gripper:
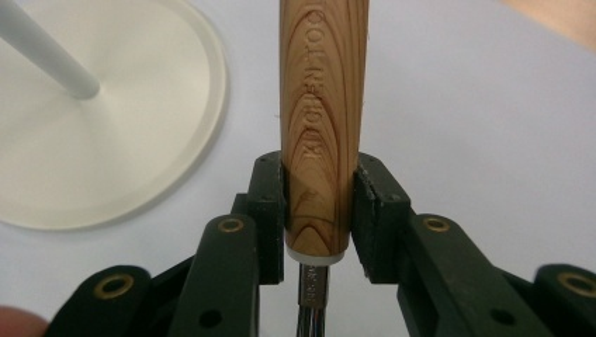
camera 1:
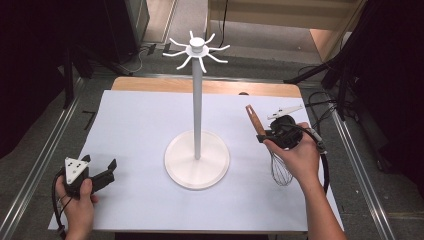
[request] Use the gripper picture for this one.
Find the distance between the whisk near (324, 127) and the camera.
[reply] The depth is 8.5 centimetres.
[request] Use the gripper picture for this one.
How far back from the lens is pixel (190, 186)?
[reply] Around 21.6 centimetres.
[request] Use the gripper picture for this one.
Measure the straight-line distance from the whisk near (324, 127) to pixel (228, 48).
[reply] About 19.9 centimetres apart.
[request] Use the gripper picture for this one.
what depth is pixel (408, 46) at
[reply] Pixel (408, 46) sits about 25.3 centimetres away.
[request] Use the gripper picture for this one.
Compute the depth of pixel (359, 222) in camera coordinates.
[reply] I'd estimate 8.8 centimetres.
